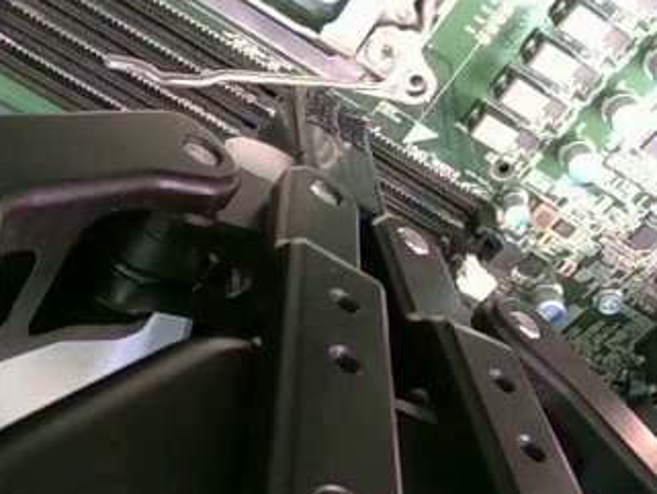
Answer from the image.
depth of the socket at 420,3 - 19.5 centimeters
depth of the point at 19,466 - 6.5 centimeters
depth of the point at 33,242 - 9.3 centimeters
